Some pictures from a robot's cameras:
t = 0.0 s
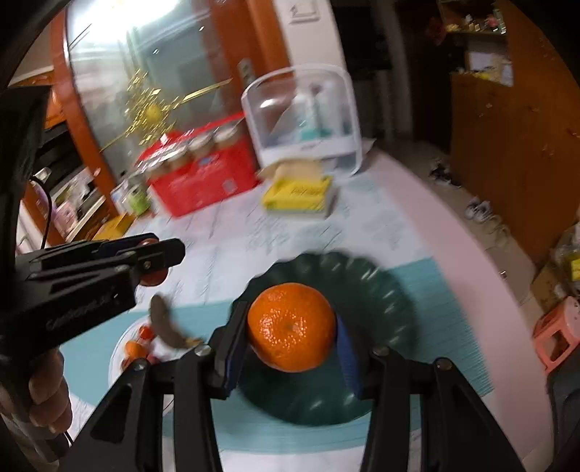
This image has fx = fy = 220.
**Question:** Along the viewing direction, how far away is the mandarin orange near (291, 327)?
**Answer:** Maybe 9.6 centimeters.

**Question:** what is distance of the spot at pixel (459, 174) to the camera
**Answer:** Looks like 153.1 centimeters.

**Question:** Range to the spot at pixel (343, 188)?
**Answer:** The depth is 50.3 centimeters.

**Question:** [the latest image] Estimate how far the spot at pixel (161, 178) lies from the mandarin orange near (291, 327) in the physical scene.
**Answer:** I'd say 57.4 centimeters.

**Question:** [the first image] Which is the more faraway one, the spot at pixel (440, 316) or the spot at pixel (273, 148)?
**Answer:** The spot at pixel (273, 148), it's more distant.

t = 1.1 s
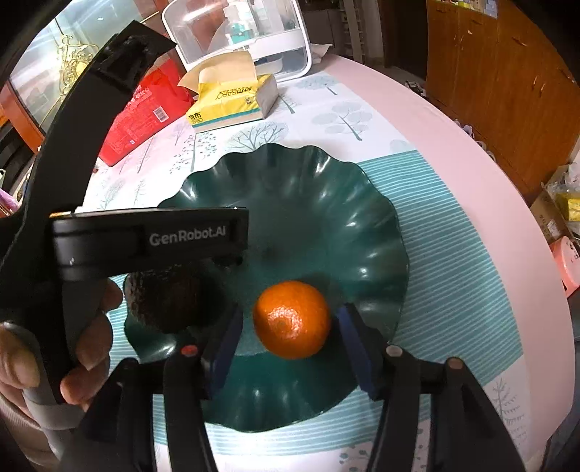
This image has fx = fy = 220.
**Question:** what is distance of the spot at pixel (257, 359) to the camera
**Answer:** 13.7 centimeters from the camera.

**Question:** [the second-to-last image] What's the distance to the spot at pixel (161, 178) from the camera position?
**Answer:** I'd estimate 49.5 centimeters.

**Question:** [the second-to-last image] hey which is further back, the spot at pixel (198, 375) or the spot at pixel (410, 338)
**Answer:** My answer is the spot at pixel (410, 338).

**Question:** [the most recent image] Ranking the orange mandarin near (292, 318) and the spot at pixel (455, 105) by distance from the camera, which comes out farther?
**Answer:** It's the spot at pixel (455, 105).

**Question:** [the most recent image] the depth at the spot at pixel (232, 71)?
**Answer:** 25.3 centimeters or so.

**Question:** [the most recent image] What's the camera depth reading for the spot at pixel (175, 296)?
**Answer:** Approximately 12.9 centimeters.

